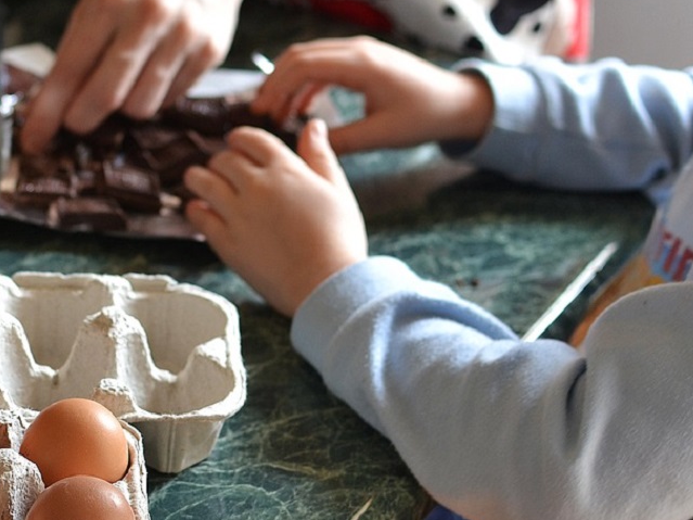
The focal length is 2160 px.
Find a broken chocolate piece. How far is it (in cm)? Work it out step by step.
Position in the image: (88, 214)
Edge pixels: (50, 211), (125, 216)
Span in pixels = √((125 - 50)² + (216 - 211)²) = 75 px
Actual span ≈ 3.5 cm
Depth = focal length · actual span / span in pixels = 2160 · 3.5 / 75 = 100.8 cm
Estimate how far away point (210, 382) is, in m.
0.862
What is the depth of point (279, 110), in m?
1.072
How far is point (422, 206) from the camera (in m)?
1.057
